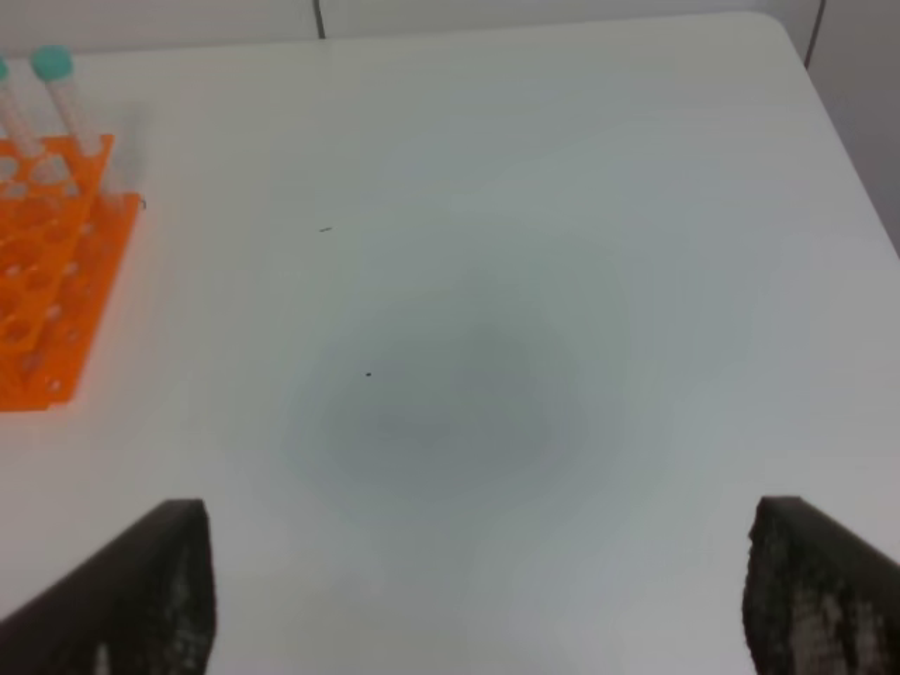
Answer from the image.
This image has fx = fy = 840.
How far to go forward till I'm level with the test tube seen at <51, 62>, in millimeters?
386 millimeters
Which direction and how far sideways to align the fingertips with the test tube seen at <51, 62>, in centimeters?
21.6 centimeters left
